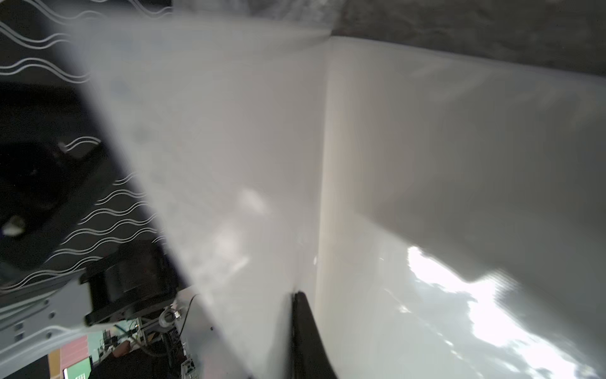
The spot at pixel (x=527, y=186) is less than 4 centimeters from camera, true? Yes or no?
No.
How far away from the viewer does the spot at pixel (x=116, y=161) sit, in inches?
4.1
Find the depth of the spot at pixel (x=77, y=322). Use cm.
23.9
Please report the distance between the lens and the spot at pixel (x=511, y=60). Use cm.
8.7
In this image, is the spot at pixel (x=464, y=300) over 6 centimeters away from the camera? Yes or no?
Yes.
